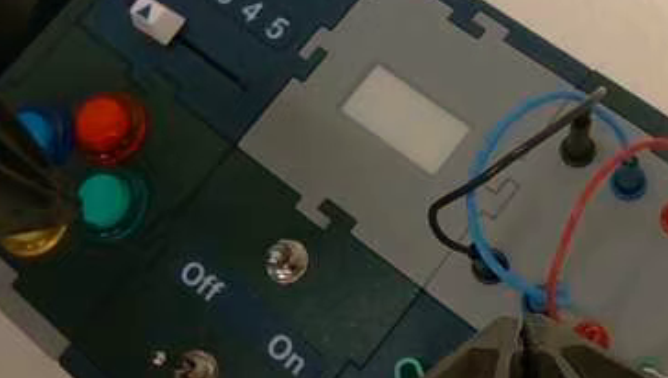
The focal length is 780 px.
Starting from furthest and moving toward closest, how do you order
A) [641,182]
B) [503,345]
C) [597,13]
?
[597,13] > [641,182] > [503,345]

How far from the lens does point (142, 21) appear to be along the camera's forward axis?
1.137ft

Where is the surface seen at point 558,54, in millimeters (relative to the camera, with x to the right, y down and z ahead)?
(91, -55, 307)

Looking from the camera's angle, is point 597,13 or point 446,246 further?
point 597,13

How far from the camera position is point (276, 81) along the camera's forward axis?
1.104 ft

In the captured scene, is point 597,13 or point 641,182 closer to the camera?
point 641,182

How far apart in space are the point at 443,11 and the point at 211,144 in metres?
0.11

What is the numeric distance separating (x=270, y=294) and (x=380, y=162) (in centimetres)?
6.7

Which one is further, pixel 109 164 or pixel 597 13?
pixel 597 13

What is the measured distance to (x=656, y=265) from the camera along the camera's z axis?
27.2 cm

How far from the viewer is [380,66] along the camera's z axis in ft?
1.07

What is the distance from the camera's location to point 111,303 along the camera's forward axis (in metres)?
0.33

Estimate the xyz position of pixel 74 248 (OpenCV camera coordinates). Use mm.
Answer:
(-103, 25, 342)

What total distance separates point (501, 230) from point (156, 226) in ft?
0.46

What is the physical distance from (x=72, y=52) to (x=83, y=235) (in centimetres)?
8.5

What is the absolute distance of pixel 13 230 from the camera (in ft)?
0.92

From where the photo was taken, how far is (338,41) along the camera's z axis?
0.33 meters

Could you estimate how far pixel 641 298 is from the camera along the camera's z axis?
27.0 cm

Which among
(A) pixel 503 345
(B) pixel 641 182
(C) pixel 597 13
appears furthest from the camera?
(C) pixel 597 13

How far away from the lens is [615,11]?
39.3 centimetres

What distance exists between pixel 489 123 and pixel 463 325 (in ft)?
0.27

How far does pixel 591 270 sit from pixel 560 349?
175 mm

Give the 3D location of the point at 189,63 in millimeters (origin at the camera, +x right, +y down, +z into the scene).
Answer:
(-59, -54, 351)
